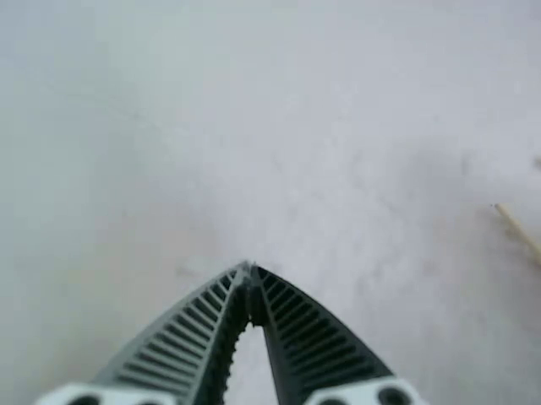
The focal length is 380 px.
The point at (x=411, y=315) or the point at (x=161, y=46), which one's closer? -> I'd say the point at (x=411, y=315).
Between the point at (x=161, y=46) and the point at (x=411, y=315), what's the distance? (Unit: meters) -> It's about 0.189 m.
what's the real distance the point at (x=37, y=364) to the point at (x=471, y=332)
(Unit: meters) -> roughly 0.192 m
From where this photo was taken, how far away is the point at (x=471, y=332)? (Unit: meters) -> It's roughly 0.170 m from the lens.
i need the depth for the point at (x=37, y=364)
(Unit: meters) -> It's 0.171 m away.
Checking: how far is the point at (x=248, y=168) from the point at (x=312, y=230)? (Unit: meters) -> ~0.045 m
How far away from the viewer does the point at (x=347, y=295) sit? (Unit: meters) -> 0.175 m or so.
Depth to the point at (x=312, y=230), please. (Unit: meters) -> Approximately 0.184 m.
